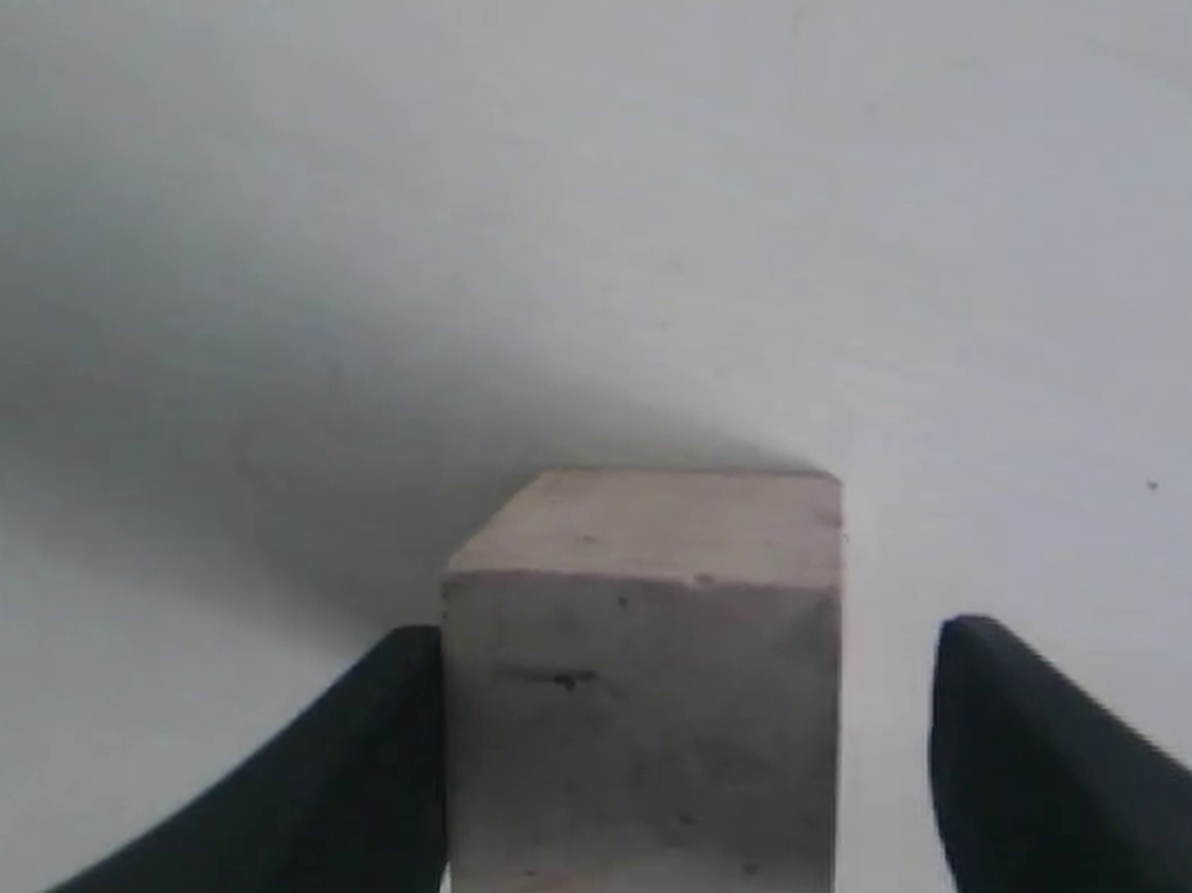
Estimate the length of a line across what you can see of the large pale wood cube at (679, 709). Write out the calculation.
Physical span ≈ 3.6 cm
Opposite edges: (448, 705), (839, 712)
Apparent span = √((839 - 448)² + (712 - 705)²) = 391 px
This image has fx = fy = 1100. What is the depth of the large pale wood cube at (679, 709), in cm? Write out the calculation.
Depth = focal length · physical span / apparent span = 1100 · 3.6 / 391 = 10.1 cm
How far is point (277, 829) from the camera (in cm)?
7.7
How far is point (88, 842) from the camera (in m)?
0.169
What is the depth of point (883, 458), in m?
0.137
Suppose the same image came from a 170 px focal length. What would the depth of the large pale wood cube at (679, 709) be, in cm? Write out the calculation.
Depth = focal length · physical span / apparent span = 170 · 3.6 / 391 = 1.6 cm
